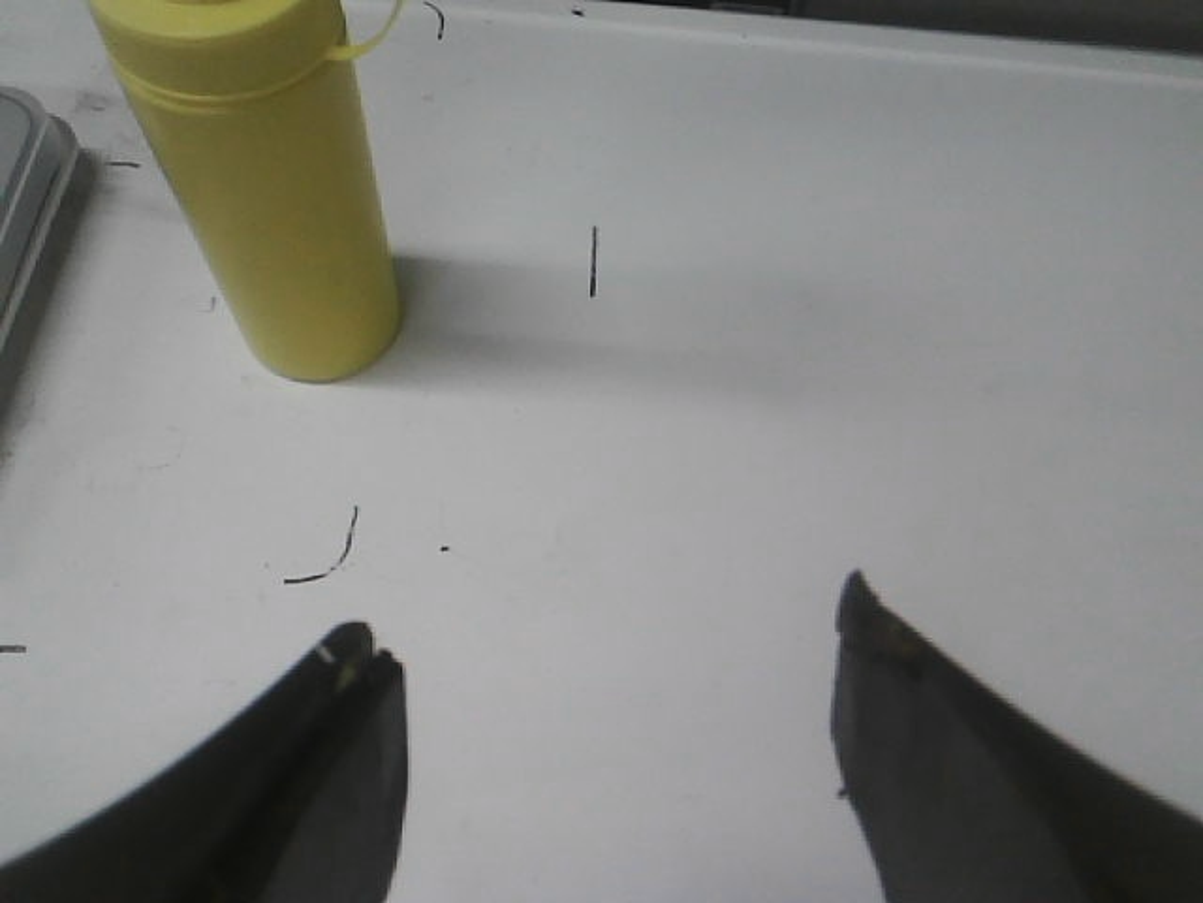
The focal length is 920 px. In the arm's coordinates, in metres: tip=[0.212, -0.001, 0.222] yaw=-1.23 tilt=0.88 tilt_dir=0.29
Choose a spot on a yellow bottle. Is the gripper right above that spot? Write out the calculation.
Yellow bottle: at (239, 85)
Where the gripper would land: (583, 854)
Offset right in the picture ≈ -0.089 m
Offset up in the picture ≈ 0.164 m
Picture right, in the arm's axes = (cos(yaw), sin(yaw)) = (cos(-1.23), sin(-1.23)) = (0.334, -0.942)
Picture up, in the arm's axes = (-sin(yaw), cos(yaw)) = (0.942, 0.334)
Move = offset right × picture right + offset up × picture up = -0.089 × (0.334, -0.942) + 0.164 × (0.942, 0.334) = (0.125, 0.139) m
New position = tip + move = (0.212, -0.001) + (0.125, 0.139) = (0.337, 0.138) m
Length of the move = √(0.125² + 0.139²) = 0.187 m
Lined up (within 0.02 m)? 0.187 ≥ 0.02, so no
